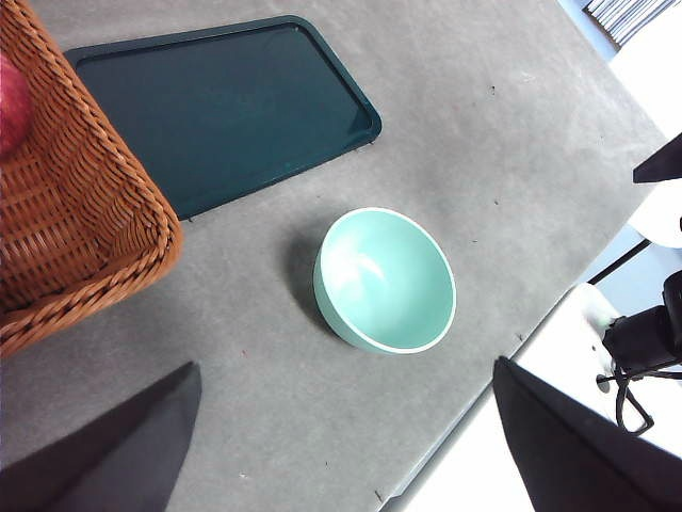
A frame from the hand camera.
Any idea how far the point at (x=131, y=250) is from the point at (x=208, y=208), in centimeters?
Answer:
Roughly 8.5 centimeters.
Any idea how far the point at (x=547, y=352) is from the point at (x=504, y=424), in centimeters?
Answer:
Roughly 41.4 centimeters.
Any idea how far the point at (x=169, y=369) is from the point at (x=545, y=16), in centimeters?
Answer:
Roughly 85.4 centimeters.
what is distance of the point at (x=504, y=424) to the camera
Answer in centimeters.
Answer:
The depth is 11.4 centimeters.
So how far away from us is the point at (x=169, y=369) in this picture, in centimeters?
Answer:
Its depth is about 32.3 centimeters.
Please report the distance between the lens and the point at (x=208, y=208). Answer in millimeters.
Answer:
Roughly 383 millimeters from the viewpoint.
